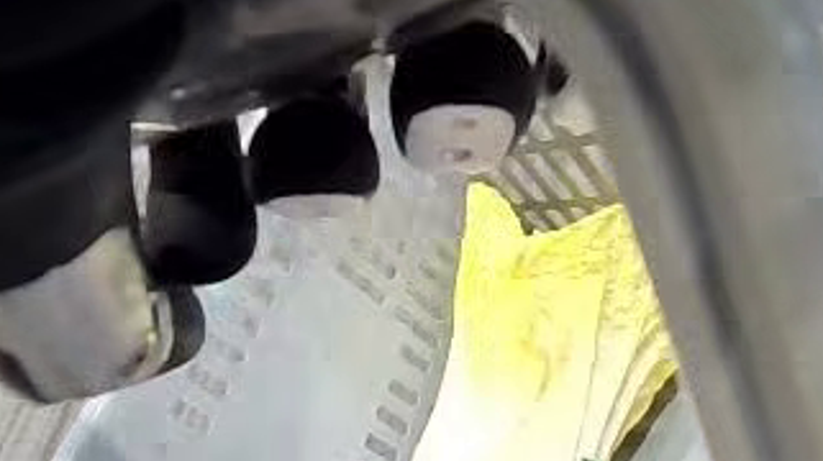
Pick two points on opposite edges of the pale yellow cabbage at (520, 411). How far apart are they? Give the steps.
Actual size ≈ 7.9 cm
Edges: (439, 394), (627, 434)
Size in the image = √((627 - 439)² + (434 - 394)²) = 192 px
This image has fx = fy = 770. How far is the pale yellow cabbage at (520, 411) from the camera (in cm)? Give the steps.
Depth = focal length · actual size / size in the image = 770 · 7.9 / 192 = 31.7 cm
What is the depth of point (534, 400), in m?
0.32
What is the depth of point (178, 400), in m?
0.28
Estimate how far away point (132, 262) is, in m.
0.09
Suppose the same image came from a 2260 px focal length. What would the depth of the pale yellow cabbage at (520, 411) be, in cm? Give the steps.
Depth = focal length · actual size / size in the image = 2260 · 7.9 / 192 = 93.0 cm
